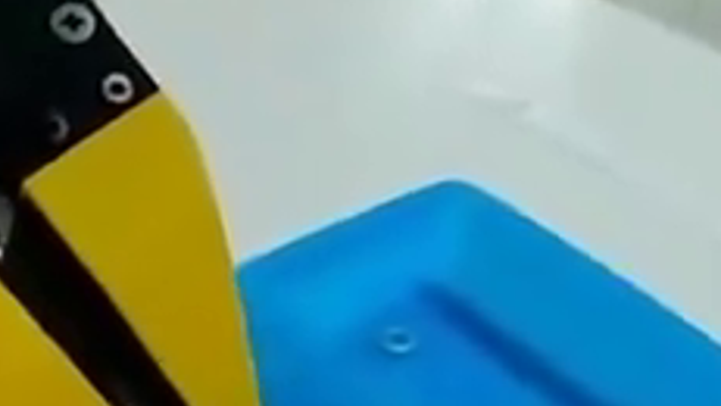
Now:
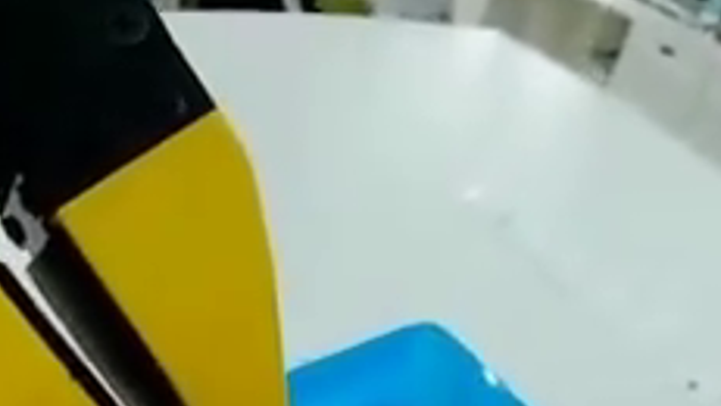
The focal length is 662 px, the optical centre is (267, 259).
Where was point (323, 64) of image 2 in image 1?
[309, 0]
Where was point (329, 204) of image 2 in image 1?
[333, 113]
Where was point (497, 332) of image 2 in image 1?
[530, 208]
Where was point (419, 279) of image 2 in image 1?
[438, 168]
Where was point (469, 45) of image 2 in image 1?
out of view
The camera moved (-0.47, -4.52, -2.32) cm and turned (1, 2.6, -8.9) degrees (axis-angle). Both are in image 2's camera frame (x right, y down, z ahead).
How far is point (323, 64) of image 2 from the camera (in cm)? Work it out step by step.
Match in image 1: (309, 0)
Lens distortion: too large to triangulate
Estimated depth: about 70.8 cm
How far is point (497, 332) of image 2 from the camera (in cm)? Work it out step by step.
Match in image 1: (530, 208)
Lens distortion: too large to triangulate
Estimated depth: about 38.6 cm
